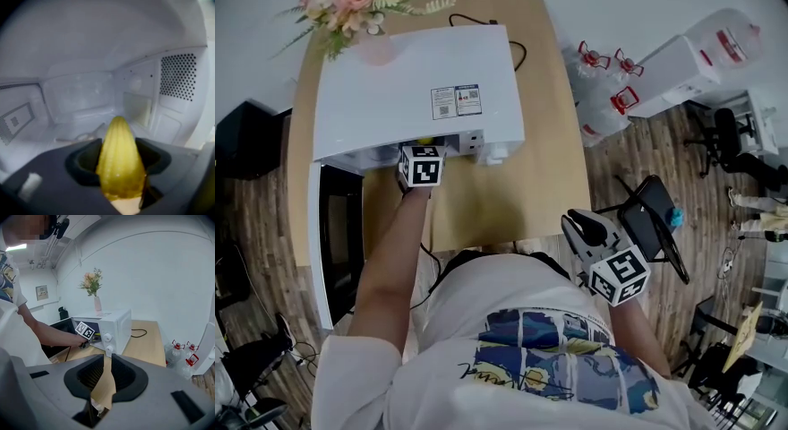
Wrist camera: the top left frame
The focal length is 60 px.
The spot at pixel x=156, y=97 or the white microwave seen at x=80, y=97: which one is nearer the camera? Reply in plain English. It's the spot at pixel x=156, y=97.
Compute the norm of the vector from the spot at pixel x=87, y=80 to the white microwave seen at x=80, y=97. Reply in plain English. 0.068 m or so.
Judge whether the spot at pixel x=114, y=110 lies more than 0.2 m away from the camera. yes
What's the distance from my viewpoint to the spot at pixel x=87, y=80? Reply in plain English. Estimated at 0.220 m.
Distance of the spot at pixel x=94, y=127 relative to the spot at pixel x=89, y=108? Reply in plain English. Close to 0.085 m.
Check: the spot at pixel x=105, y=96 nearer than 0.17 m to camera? no
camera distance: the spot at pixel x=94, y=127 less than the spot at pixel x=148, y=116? no
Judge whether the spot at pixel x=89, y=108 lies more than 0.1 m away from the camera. yes
